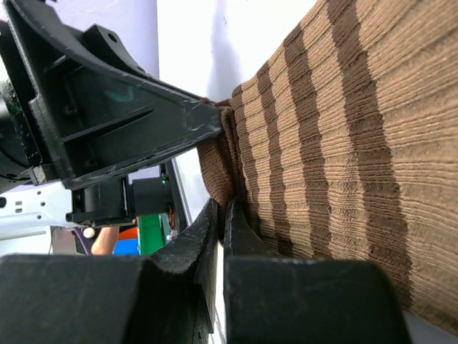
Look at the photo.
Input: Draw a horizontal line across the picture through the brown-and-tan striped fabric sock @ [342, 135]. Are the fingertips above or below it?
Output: Below.
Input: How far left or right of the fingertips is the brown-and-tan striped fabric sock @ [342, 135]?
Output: Right: 35 mm.
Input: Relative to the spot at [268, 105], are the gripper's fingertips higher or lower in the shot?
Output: Lower.
